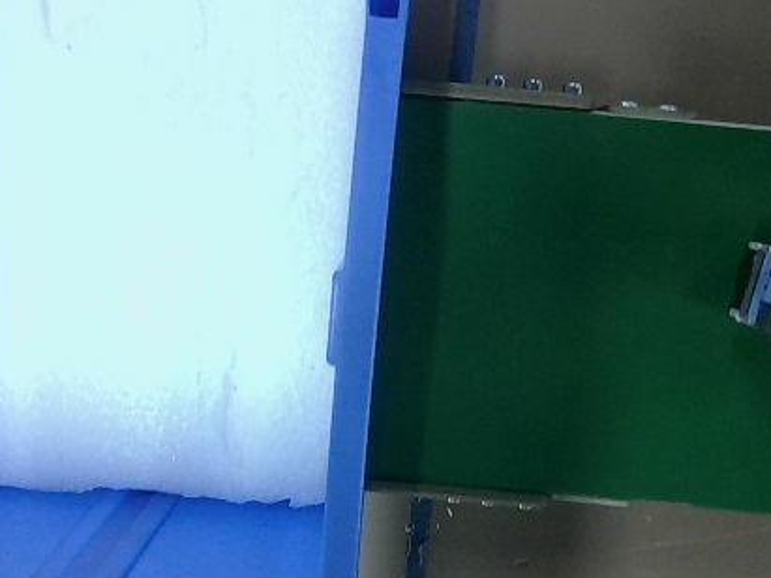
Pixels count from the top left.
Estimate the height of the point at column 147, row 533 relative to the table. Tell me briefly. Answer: It's 5.7 cm up.
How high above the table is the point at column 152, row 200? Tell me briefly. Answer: Its height is 2.6 cm.
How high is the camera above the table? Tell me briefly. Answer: The camera is at 39.8 cm.
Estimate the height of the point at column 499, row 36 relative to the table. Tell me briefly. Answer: It's 0.0 cm up.
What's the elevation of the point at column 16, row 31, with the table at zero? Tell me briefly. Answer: It's 2.4 cm up.
